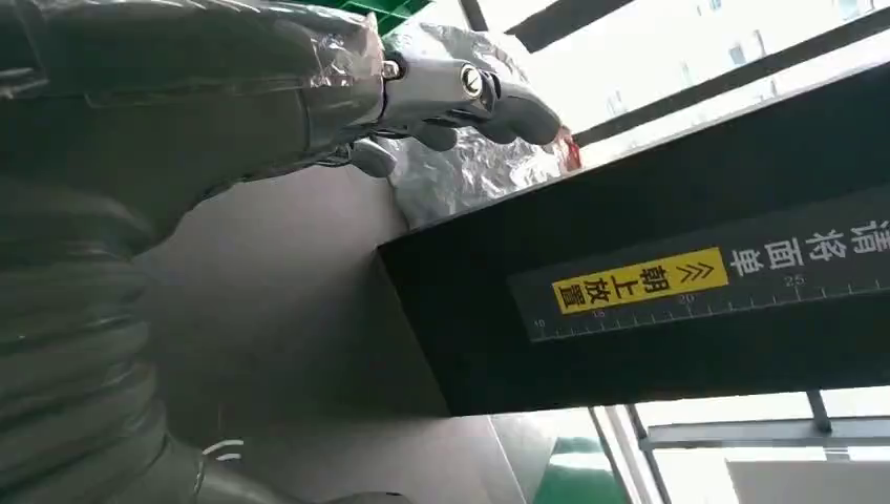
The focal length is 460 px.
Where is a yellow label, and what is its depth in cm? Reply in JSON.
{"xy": [691, 272], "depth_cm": 22.4}
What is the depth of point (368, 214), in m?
0.321
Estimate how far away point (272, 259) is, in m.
0.249
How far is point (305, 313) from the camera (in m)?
0.255
